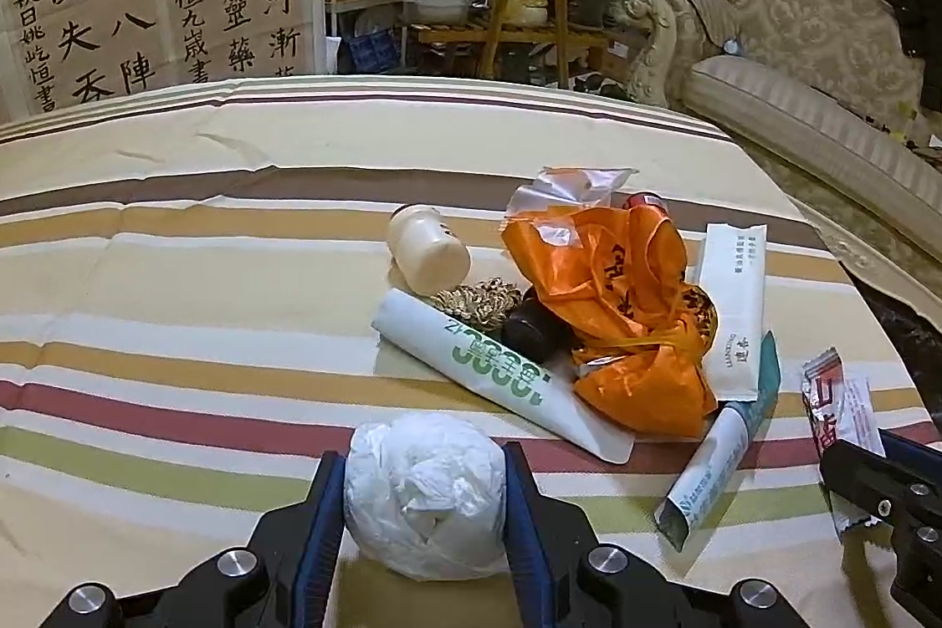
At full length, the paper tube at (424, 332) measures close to 94 millimeters.
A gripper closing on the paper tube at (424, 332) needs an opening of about 17 millimeters.
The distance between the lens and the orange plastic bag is 153 millimeters.
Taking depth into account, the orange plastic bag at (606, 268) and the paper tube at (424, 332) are 62 millimeters apart.
